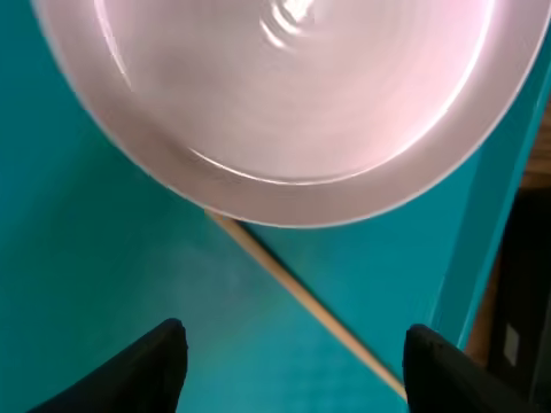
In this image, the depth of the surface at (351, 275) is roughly 20 cm.
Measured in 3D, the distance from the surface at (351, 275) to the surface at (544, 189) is 12 cm.
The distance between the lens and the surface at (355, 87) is 16 cm.
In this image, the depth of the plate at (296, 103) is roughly 16 cm.
